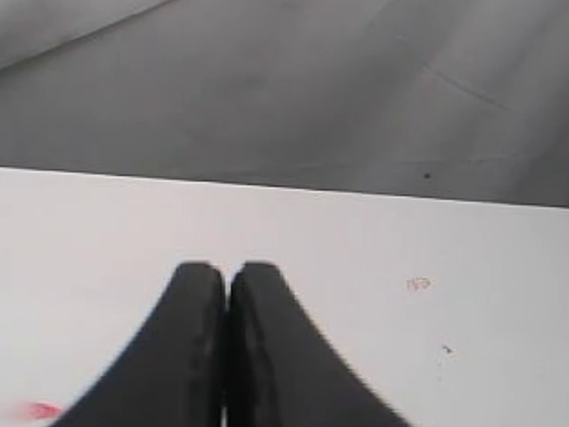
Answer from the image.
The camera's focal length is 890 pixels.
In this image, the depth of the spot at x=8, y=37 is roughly 954 mm.
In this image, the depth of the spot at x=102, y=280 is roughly 582 mm.
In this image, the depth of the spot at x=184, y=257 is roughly 614 mm.
